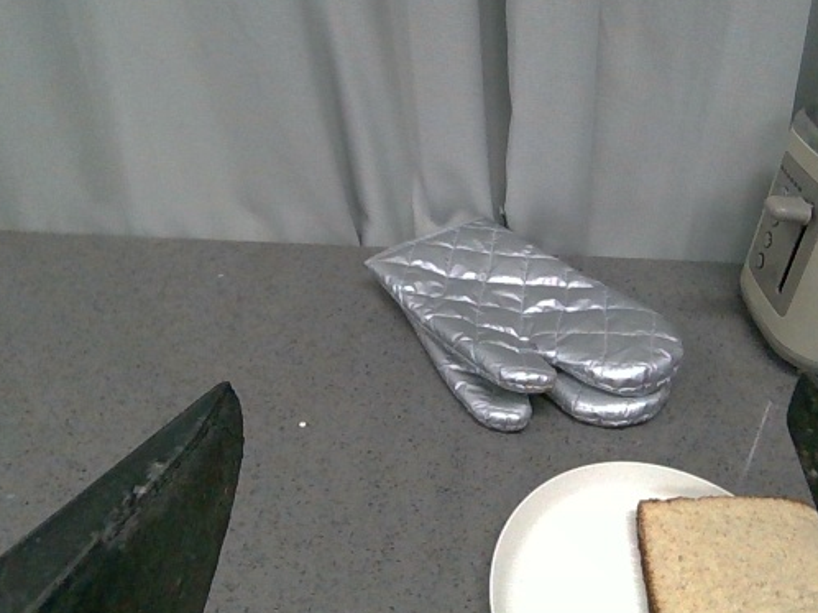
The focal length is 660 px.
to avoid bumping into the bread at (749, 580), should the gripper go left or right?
left

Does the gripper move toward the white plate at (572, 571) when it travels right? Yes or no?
yes

